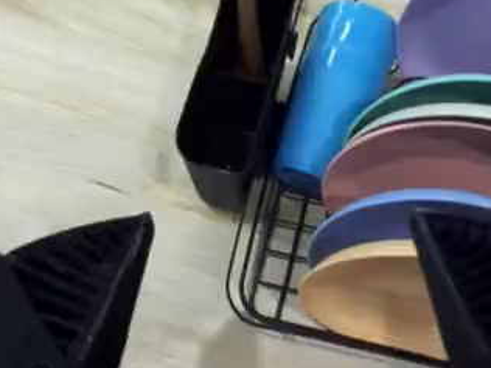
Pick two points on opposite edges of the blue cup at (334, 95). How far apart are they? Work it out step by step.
True span ≈ 16.2 cm
Edges: (300, 192), (367, 5)
Apparent span = √((367 − 300)² + (192 − 5)²) = 199 px
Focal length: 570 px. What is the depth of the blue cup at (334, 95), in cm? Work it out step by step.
Depth = focal length × true span / apparent span = 570 × 16.2 / 199 = 46.4 cm
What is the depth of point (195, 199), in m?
0.494
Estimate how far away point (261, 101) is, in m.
0.437
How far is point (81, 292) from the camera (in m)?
0.147
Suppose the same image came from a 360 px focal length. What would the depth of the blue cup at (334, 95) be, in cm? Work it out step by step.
Depth = focal length × true span / apparent span = 360 × 16.2 / 199 = 29.3 cm
